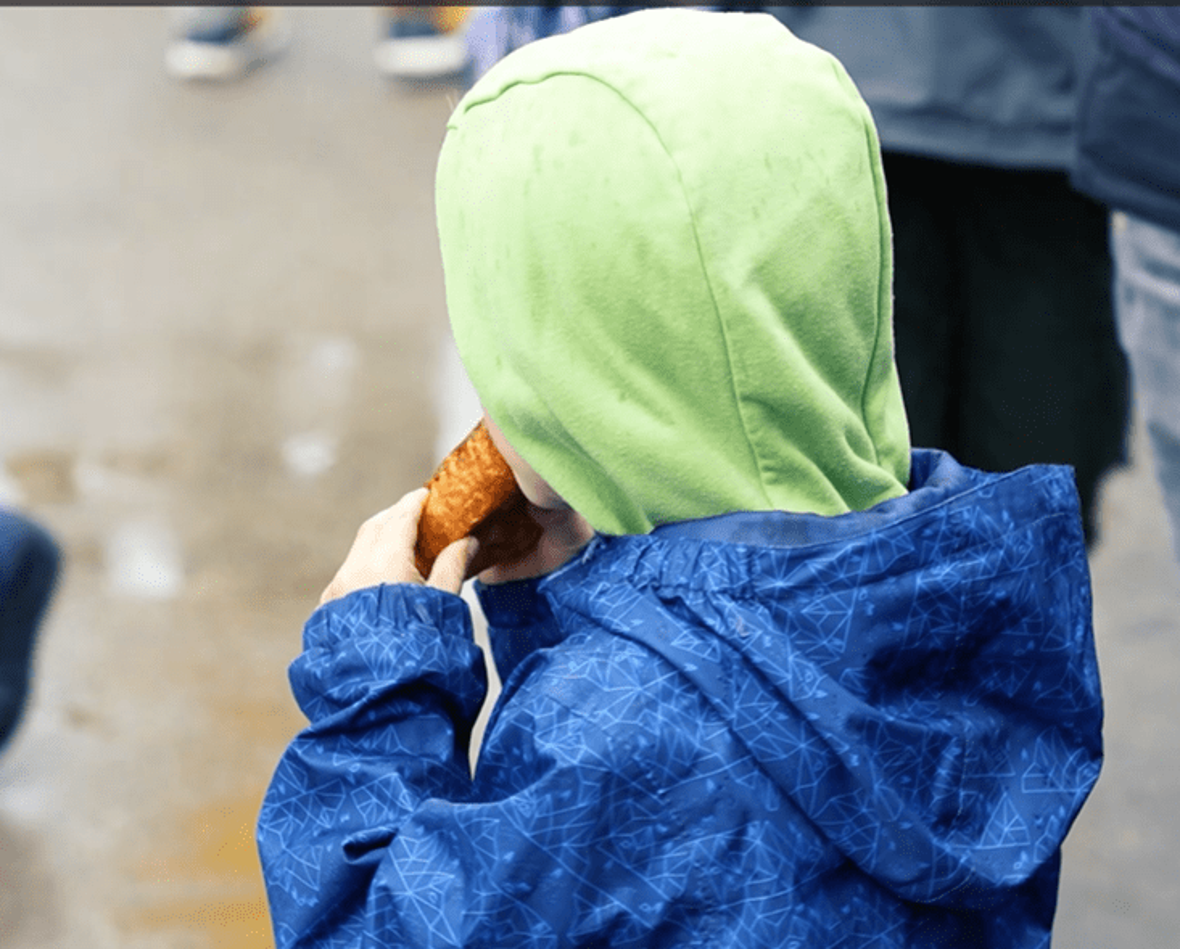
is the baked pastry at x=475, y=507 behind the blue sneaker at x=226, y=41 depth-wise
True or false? False.
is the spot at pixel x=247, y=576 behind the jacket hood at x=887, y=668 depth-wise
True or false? True.
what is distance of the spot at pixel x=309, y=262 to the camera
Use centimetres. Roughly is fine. ~299 centimetres.
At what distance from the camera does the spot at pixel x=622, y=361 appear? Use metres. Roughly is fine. ~0.99 metres.
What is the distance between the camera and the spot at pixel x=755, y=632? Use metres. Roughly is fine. ~0.97 metres.
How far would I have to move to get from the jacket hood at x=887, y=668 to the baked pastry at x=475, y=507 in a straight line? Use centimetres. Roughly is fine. ~24 centimetres.
